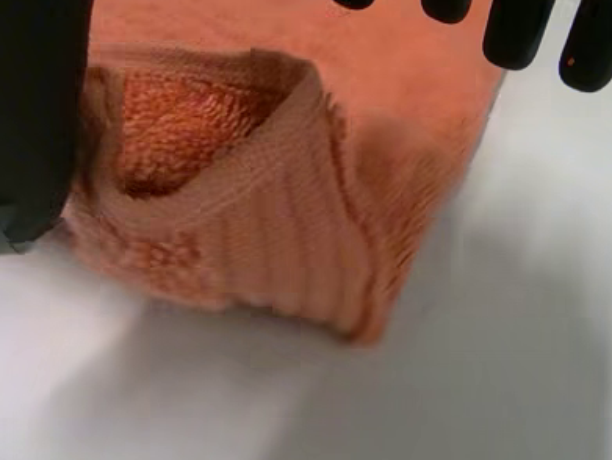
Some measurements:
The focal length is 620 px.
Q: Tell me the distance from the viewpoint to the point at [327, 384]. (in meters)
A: 0.156 meters
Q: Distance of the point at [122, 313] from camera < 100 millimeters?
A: Nope
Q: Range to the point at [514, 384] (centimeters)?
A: 16.1 centimeters
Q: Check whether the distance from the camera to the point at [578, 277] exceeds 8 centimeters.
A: Yep
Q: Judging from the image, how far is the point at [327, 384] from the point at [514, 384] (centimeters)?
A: 4.9 centimeters
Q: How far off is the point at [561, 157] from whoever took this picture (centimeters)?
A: 26.3 centimeters
